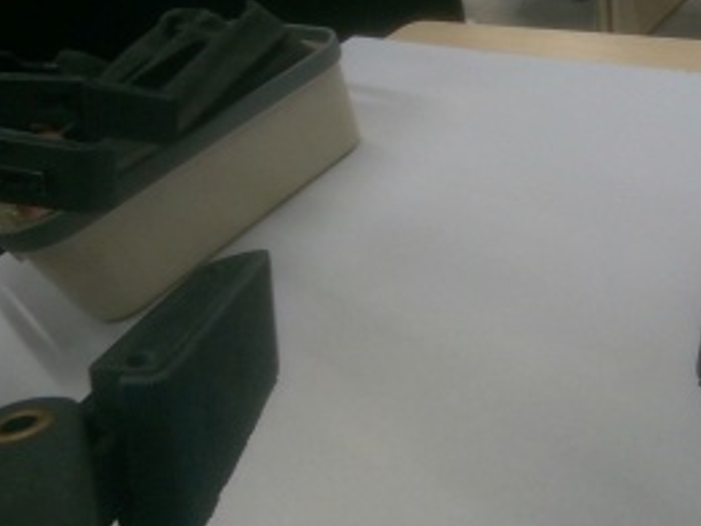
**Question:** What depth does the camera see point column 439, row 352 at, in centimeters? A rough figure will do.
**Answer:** 30 centimeters

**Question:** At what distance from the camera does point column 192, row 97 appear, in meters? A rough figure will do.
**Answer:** 0.39 meters

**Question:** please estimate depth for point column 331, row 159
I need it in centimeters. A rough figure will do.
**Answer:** 48 centimeters

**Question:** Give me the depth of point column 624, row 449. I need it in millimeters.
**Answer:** 232 millimeters

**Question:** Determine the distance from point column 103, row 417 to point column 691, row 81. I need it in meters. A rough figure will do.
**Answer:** 0.47 meters

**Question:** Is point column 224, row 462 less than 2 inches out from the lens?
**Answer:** no

